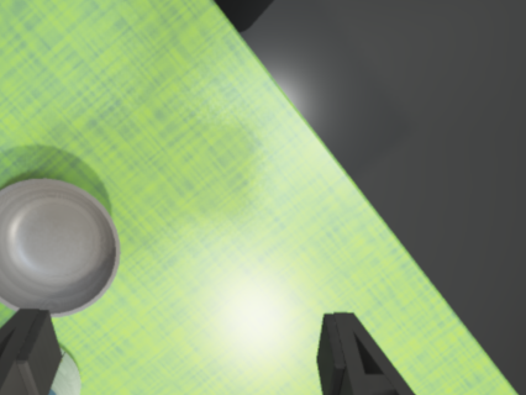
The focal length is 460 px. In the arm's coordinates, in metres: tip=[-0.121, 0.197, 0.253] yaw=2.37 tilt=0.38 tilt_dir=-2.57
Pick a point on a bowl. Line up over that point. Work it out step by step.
Bowl: pixel (45, 247)
Where the gripper would land: (188, 175)
Offset right in the picture ≈ -0.100 m
Offset up in the picture ≈ -0.050 m
Picture right, in the arm's axes = (cos(yaw), sin(yaw)) = (cos(2.37), sin(2.37)) = (-0.717, 0.697)
Picture up, in the arm's axes = (-sin(yaw), cos(yaw)) = (-0.697, -0.717)
Move = offset right × picture right + offset up × picture up = -0.100 × (-0.717, 0.697) + (-0.050) × (-0.697, -0.717) = (0.107, -0.034) m
Target = tip + move = (-0.121, 0.197) + (0.107, -0.034) = (-0.014, 0.163) m
Length of the move = √(0.107² + (-0.034)²) = 0.112 m
Lined up before the move (within 0.02 m)? 0.112 ≥ 0.02, so no
